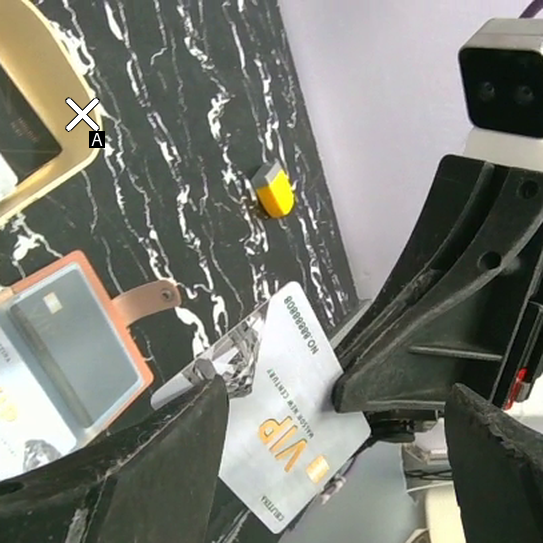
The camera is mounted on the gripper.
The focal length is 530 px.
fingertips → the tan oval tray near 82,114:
27 centimeters
